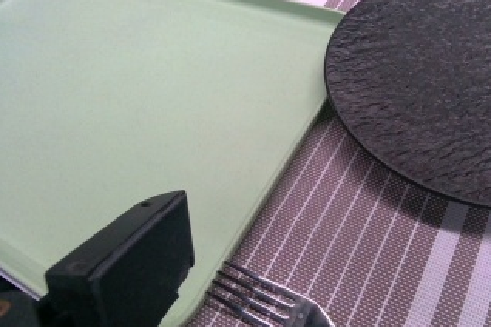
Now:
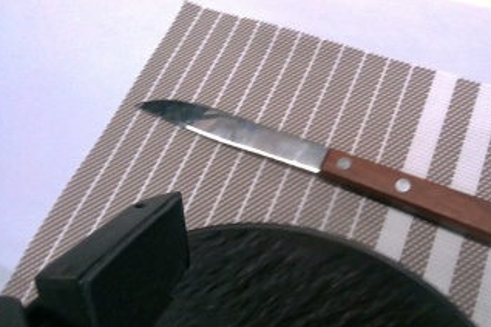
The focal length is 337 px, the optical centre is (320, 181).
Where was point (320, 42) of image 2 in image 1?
out of view
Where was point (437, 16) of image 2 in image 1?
out of view
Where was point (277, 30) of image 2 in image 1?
out of view
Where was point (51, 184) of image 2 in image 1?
out of view
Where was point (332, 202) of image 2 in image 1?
out of view
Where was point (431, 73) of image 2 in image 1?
out of view
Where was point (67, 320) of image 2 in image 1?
on the gripper
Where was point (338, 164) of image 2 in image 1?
out of view
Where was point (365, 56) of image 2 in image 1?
out of view
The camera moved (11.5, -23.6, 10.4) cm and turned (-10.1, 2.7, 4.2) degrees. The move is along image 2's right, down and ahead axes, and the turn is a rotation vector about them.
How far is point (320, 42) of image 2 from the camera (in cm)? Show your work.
Same point in image 1: out of view, so can't triangulate
Estimated depth ≈ 18.2 cm
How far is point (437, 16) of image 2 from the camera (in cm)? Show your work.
Same point in image 1: out of view, so can't triangulate
Estimated depth ≈ 18.2 cm
